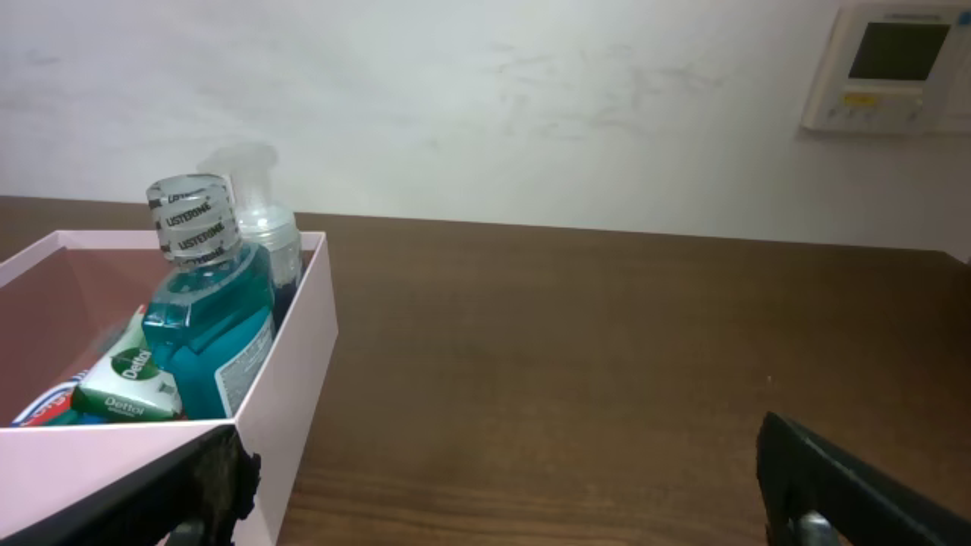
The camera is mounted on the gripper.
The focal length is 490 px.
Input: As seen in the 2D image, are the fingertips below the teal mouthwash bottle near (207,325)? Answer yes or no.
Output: yes
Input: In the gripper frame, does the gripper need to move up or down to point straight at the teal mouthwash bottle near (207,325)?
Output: down
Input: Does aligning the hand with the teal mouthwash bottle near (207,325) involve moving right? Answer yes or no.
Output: no
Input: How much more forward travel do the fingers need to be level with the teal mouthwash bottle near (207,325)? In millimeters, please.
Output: 117 mm
